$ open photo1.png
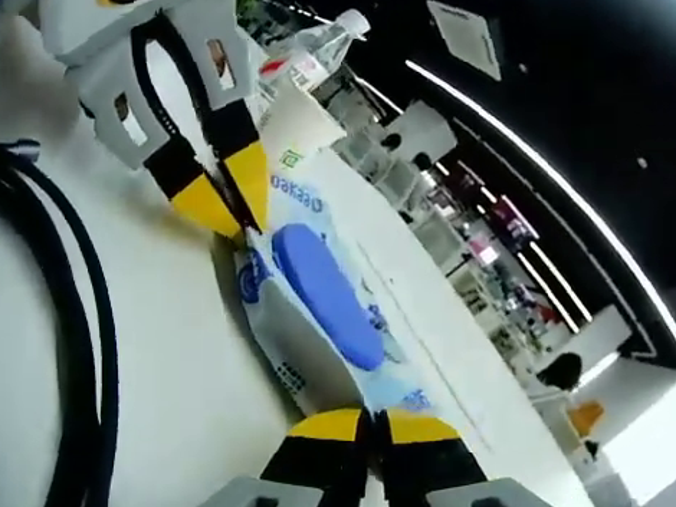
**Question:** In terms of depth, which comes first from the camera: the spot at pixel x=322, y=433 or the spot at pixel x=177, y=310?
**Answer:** The spot at pixel x=322, y=433

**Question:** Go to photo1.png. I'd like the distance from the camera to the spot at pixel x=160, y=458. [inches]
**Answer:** 2.6 inches

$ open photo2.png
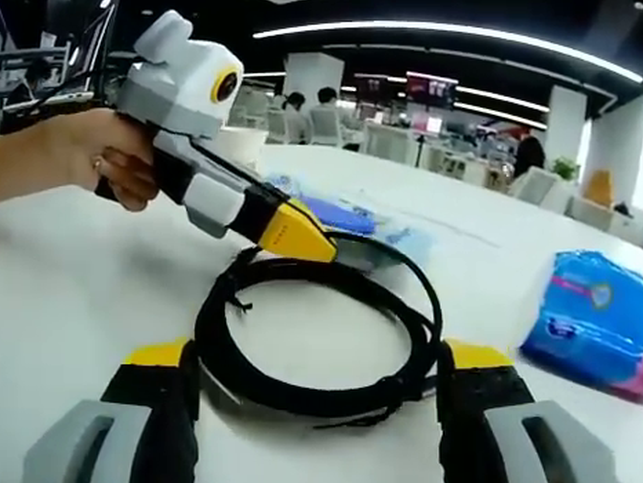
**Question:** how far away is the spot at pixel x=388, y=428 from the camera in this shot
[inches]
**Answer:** 4.3 inches

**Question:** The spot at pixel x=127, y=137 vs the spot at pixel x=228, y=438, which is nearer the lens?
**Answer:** The spot at pixel x=228, y=438

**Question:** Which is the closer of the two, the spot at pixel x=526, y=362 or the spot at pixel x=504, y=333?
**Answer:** The spot at pixel x=526, y=362

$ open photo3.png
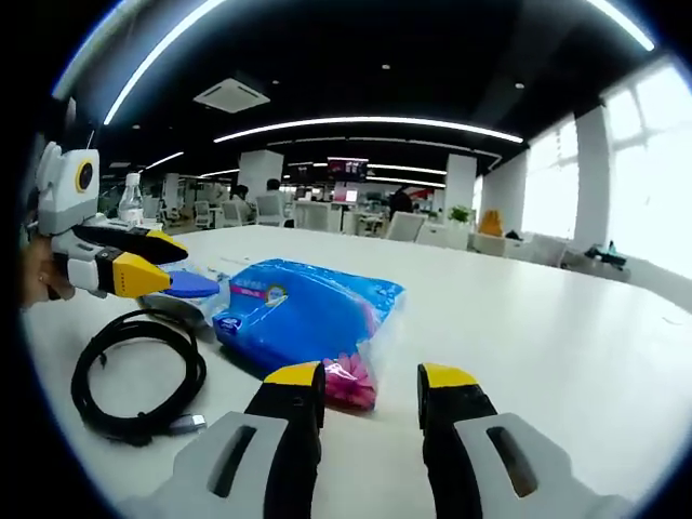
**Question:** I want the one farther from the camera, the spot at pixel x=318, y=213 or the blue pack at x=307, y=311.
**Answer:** The spot at pixel x=318, y=213

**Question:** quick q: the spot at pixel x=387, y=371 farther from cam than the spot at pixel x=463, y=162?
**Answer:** No

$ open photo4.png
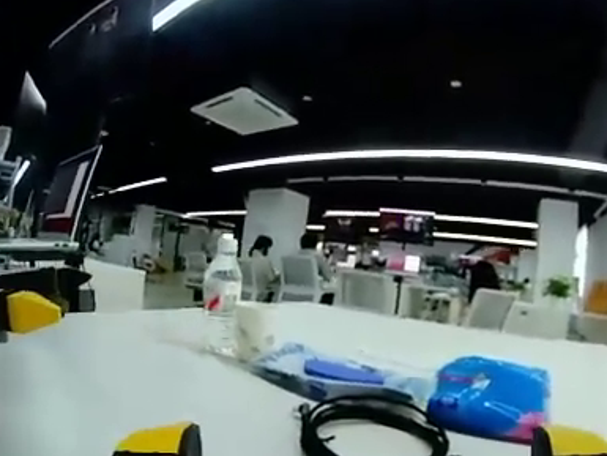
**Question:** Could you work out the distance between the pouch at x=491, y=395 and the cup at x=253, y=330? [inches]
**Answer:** 13.1 inches

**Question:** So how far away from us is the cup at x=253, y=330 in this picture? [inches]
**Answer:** 18.5 inches

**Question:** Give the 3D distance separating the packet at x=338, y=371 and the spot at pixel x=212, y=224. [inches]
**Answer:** 186.2 inches

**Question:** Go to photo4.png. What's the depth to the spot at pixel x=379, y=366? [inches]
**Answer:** 20.3 inches

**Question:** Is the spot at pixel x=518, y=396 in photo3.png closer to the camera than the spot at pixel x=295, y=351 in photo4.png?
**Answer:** Yes

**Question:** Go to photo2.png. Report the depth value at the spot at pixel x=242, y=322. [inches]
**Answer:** 6.3 inches

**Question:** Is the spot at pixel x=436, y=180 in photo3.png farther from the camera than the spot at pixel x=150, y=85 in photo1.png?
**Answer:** Yes

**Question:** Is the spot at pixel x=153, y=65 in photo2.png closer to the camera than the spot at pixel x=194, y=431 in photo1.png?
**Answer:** No

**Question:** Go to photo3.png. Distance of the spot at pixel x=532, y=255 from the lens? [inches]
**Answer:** 72.8 inches

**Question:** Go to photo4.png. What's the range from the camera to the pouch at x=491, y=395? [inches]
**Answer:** 10.5 inches

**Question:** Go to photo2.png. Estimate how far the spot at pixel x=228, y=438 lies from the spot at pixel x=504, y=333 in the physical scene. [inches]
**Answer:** 7.6 inches

